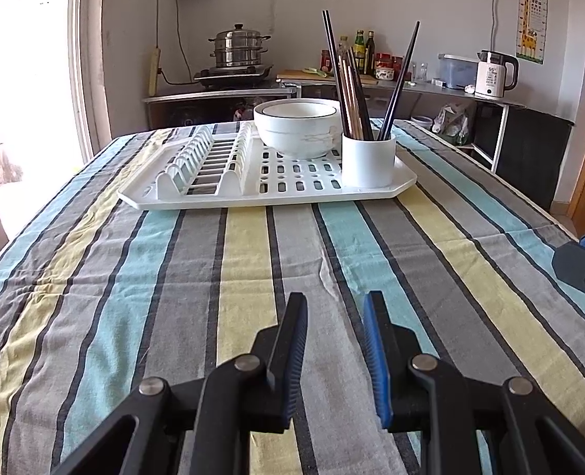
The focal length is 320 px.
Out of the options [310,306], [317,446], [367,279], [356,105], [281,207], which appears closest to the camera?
[317,446]

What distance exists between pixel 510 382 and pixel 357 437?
4.48 inches

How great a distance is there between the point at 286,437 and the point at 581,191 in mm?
2342

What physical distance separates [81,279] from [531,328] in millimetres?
394

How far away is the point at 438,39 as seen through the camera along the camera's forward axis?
4.564 feet

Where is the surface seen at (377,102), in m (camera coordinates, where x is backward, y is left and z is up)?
(-1.533, -0.435, 0.711)

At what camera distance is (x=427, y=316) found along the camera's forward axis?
0.717ft

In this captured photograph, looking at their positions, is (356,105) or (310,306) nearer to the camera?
(310,306)

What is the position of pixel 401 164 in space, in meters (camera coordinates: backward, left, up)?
(-0.419, -0.151, 0.101)

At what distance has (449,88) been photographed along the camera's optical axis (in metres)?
1.368

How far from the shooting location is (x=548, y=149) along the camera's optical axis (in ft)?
4.733

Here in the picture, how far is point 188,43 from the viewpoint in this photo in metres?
1.536

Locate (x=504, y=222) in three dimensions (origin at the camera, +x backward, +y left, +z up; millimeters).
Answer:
(-323, -253, 15)

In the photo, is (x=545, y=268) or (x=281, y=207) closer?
(x=545, y=268)

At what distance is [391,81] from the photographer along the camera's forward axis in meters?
1.404

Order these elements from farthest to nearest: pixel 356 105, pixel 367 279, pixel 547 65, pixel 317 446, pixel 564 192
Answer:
1. pixel 564 192
2. pixel 547 65
3. pixel 356 105
4. pixel 367 279
5. pixel 317 446

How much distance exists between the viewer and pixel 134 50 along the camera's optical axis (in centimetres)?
111.3

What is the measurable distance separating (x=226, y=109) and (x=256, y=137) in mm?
1016

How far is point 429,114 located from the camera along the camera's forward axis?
1.626 m

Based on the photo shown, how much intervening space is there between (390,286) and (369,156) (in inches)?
6.72

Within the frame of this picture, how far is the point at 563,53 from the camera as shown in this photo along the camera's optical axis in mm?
1239

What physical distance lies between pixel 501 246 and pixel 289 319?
0.936ft

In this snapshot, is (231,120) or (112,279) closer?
(112,279)
